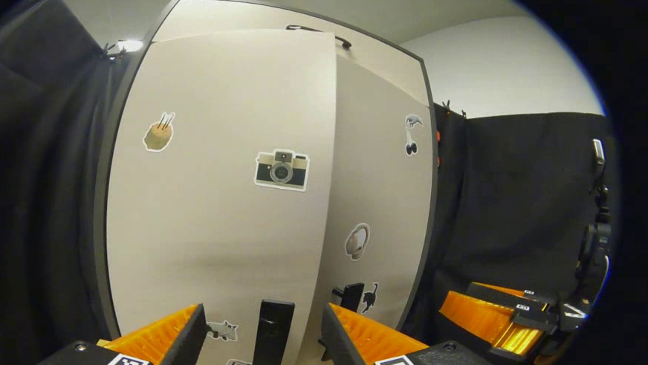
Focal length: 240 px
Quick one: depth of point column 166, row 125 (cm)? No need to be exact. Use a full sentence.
The camera sees point column 166, row 125 at a depth of 19 centimeters.
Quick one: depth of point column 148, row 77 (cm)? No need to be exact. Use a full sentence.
The camera sees point column 148, row 77 at a depth of 19 centimeters.
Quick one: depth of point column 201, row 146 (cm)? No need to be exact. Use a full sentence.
The camera sees point column 201, row 146 at a depth of 19 centimeters.
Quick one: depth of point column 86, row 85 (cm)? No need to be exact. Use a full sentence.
The camera sees point column 86, row 85 at a depth of 43 centimeters.
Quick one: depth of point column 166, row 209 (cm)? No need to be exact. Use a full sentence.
The camera sees point column 166, row 209 at a depth of 18 centimeters.
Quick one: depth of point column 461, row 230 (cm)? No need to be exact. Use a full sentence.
The camera sees point column 461, row 230 at a depth of 100 centimeters.
